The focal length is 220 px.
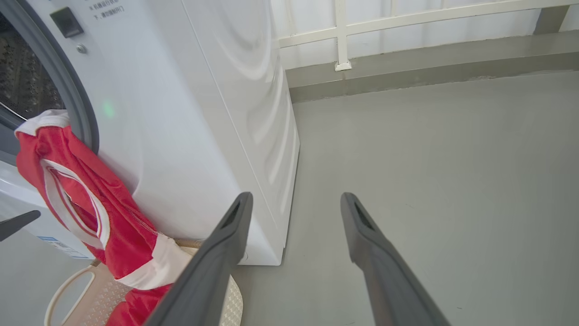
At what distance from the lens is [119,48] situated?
0.607ft

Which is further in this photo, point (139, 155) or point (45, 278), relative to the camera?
point (45, 278)

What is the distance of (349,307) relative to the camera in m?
0.396

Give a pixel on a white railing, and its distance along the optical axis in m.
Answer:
(344,36), 0.959 m

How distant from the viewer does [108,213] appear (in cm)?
32.0

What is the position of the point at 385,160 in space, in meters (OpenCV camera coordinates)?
(0.280, -0.056, 0.652)

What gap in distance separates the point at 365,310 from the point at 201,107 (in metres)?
0.407

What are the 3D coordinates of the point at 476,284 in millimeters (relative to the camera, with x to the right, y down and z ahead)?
(326, 183, 377)

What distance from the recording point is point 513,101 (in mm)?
730

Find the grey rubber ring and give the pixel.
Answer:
(68,91)

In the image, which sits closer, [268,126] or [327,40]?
[268,126]

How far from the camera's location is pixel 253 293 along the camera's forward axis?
1.474 feet

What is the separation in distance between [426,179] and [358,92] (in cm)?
56.4

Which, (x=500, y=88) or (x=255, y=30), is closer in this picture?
(x=255, y=30)

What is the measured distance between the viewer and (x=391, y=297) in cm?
6.0

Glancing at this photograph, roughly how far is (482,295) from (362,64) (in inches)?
39.49

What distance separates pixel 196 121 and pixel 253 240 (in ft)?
0.771

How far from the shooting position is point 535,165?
0.526 meters

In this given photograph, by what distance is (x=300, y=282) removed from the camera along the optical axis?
0.446 m
